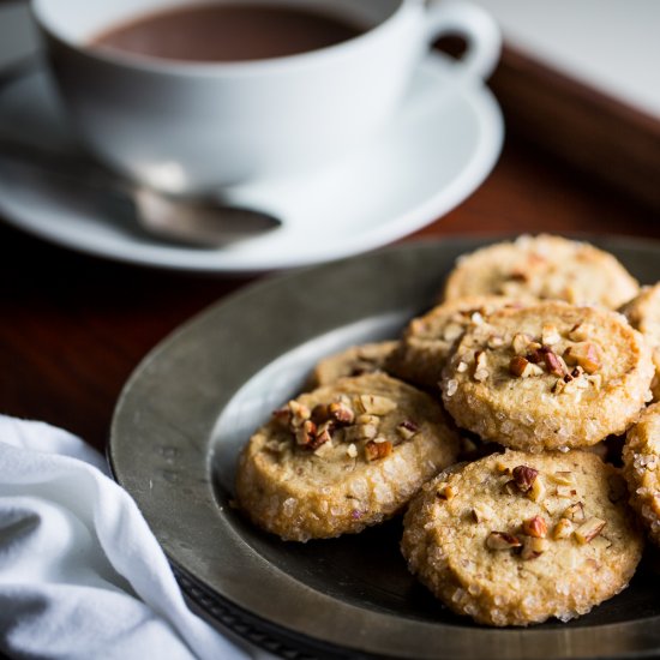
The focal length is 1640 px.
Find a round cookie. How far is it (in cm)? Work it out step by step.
Pixel: (523, 538)
Endpoints: (401, 545), (639, 531)
Size in the image = √((639 - 401)² + (545 - 531)²) = 238 px
Real size ≈ 5.1 cm
Distance from the camera = focal length × real size / size in the image = 1640 × 5.1 / 238 = 35.1 cm
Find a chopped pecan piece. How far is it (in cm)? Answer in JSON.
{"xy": [376, 405], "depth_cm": 37.6}
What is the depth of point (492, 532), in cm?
34.9
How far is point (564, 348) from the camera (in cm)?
36.6
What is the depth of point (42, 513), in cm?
36.0
